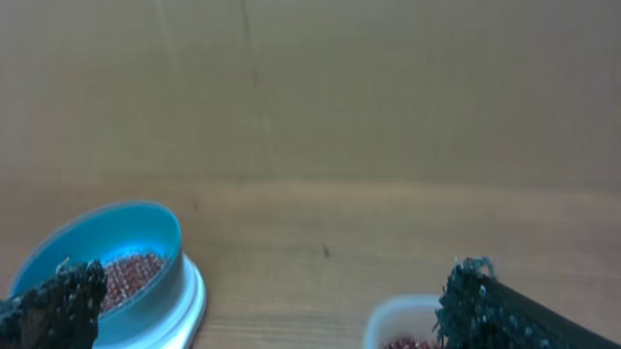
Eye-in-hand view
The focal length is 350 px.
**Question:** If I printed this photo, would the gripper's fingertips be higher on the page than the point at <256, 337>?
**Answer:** yes

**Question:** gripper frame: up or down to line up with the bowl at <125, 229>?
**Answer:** down

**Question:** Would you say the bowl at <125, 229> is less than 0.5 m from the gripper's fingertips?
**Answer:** yes

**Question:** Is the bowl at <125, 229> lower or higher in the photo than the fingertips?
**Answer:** higher

